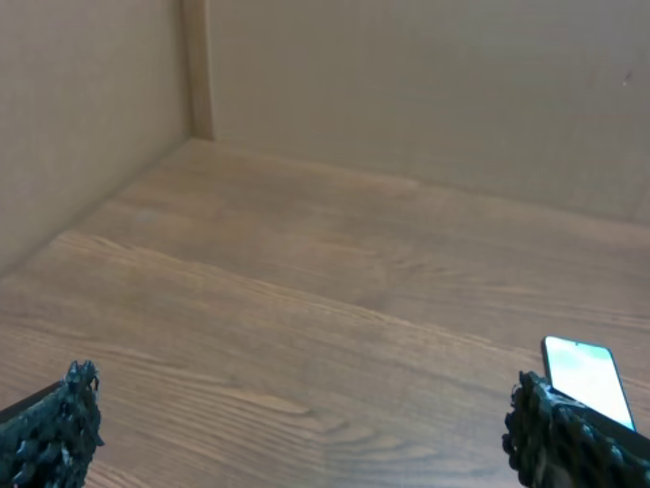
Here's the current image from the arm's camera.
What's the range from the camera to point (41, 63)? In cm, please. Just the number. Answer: 58.7
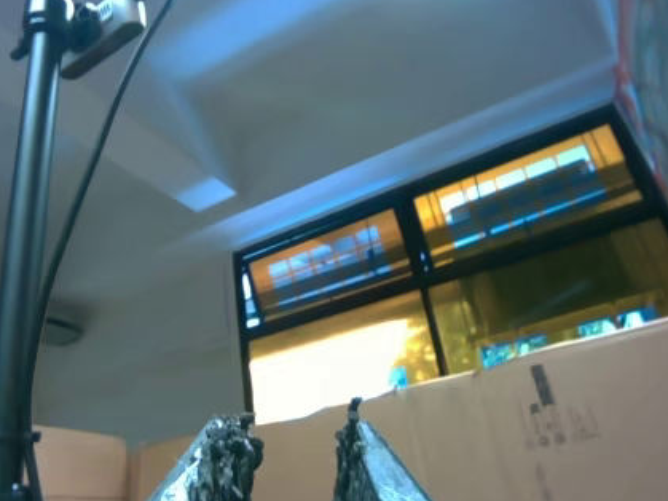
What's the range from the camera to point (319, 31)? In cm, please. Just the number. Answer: 260.3
